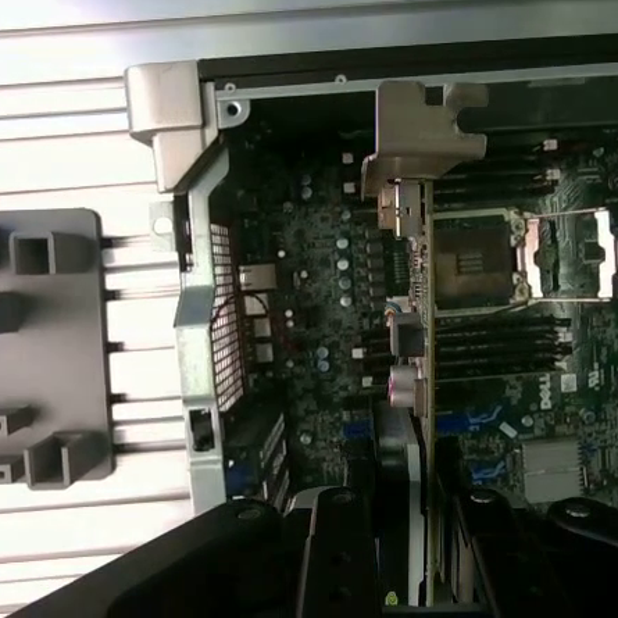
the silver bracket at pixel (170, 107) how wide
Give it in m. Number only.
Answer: 0.041
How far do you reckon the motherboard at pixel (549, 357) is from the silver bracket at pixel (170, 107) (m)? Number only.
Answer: 0.297
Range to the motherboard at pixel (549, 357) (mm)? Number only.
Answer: 400
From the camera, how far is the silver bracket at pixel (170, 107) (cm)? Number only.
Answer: 24.4
